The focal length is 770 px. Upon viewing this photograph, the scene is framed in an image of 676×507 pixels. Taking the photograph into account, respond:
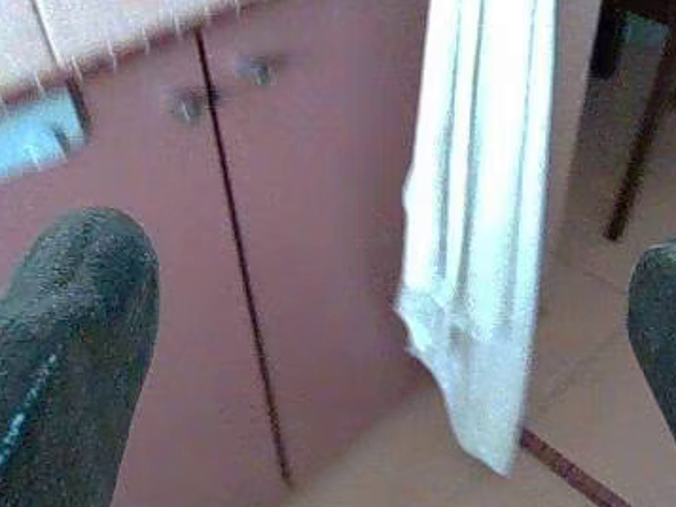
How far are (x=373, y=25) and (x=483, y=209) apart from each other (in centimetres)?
17.9

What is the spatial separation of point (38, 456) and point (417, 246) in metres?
0.600

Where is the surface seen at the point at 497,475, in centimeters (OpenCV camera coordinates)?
(19.1, 26.6, 92.8)

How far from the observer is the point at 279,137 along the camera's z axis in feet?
1.936

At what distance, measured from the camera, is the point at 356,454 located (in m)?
0.958

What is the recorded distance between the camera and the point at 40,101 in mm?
434

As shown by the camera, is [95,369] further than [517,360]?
No

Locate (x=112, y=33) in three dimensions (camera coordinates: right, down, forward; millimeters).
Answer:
(-115, -113, 394)

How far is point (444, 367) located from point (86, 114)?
0.527 m

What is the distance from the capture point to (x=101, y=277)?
83mm

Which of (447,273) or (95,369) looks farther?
(447,273)

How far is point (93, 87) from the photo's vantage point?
0.461m

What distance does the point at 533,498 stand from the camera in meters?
0.905

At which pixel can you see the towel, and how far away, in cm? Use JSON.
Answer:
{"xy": [483, 163], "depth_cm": 62.1}

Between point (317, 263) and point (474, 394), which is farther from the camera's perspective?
point (474, 394)

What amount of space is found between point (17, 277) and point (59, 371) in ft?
0.059

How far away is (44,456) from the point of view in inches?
2.60

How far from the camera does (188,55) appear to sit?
0.496m
